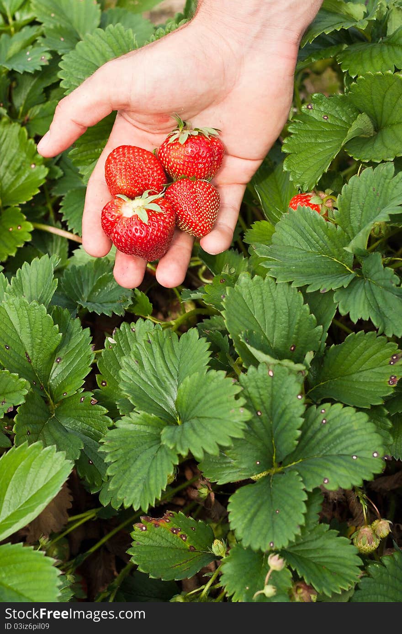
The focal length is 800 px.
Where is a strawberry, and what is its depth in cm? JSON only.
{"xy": [140, 225], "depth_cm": 48.7}
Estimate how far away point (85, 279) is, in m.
0.548
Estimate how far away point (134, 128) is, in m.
0.542
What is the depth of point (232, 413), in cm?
39.5
